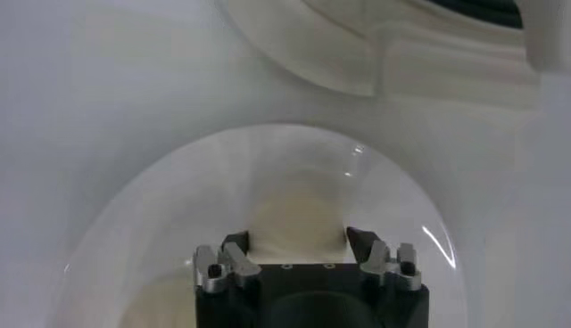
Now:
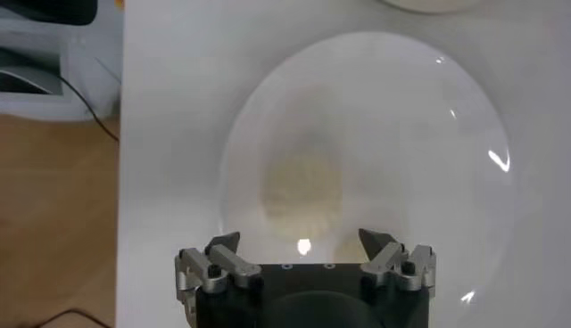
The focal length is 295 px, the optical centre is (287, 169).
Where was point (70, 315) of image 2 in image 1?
out of view
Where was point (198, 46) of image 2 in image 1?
[53, 131]
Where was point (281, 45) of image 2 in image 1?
[168, 130]
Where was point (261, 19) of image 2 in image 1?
[143, 97]
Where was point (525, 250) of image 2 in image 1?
out of view
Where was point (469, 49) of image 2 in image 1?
[419, 137]
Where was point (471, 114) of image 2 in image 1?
[414, 224]
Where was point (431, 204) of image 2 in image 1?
out of view
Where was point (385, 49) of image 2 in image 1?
[301, 143]
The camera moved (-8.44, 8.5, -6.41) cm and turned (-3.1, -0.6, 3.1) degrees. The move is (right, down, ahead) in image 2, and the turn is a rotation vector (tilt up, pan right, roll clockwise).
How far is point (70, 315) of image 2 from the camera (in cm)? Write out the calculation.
Match in image 1: out of view, so can't triangulate
Estimated depth ≈ 98.1 cm
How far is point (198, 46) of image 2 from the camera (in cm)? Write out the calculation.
Match in image 1: (53, 131)
Lens distortion: small
Corrected for the turn = (53, 131) rotated by (3.1, 0.6, -3.1) degrees = (54, 128)
Parallax in x = 54 − 198 = -144 px
Pixels from centre = 54 − 287 = -233 px
Depth = (focal length × move right − pixels from centre × move ahead) / parallax = (295 × (-8.44) − (-233) × (-6.41)) / (-144) = (-2489.8 − 1493.53) / (-144) = -3983.33 / (-144) = 27.7 cm
